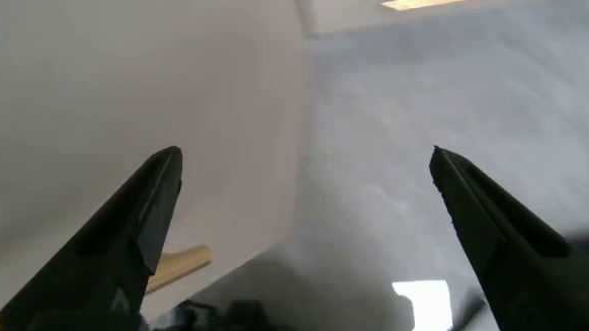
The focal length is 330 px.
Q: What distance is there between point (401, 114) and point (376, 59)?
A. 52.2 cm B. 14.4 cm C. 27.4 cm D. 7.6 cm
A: B.
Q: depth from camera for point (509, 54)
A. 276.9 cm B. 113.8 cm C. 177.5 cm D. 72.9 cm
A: D.
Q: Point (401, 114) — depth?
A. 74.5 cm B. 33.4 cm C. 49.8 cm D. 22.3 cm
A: A.
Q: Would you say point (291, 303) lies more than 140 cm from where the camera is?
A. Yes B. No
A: B.
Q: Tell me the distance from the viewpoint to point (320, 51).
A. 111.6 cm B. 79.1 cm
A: B.
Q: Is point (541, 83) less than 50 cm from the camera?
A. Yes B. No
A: B.
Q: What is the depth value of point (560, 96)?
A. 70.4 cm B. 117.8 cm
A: A.
